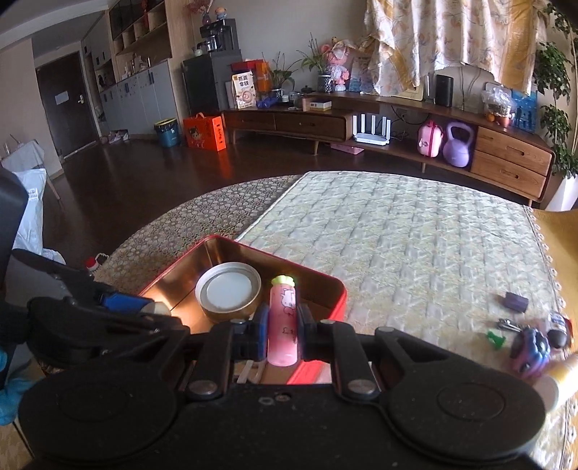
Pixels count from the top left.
Of the quilted mattress at (415, 235) and the upright pink tube at (283, 321), the one farther from the camera is the quilted mattress.
Comparing how far point (423, 184) and point (326, 233) are from the camera, the nearer is point (326, 233).
From the lens, point (76, 123) is about 3.373m away.
Between point (301, 60) and point (136, 156), the one that lies farther from the camera is point (136, 156).
The camera sees point (330, 259) at a depth of 0.359m.
The distance from the quilted mattress at (415, 235) to the upright pink tube at (283, 321) is 0.336m.
